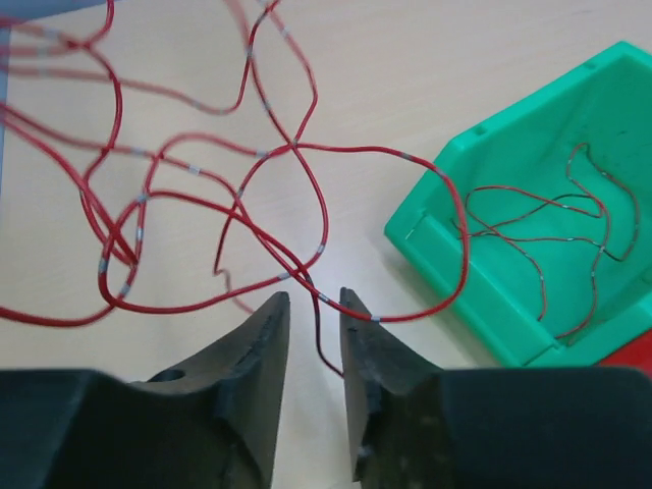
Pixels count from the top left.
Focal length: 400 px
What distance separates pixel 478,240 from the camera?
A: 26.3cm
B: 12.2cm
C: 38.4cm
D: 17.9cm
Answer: A
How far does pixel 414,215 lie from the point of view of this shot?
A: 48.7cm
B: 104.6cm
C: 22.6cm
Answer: C
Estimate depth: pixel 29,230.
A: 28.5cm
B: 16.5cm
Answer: A
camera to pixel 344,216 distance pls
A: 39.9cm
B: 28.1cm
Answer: B
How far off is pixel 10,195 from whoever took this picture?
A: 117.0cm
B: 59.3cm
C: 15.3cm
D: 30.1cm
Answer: D
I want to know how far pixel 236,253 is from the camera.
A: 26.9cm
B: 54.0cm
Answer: A
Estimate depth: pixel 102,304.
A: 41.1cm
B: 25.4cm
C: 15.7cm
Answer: B
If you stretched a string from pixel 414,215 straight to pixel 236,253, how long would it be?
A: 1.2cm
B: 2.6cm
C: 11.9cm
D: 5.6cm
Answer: C
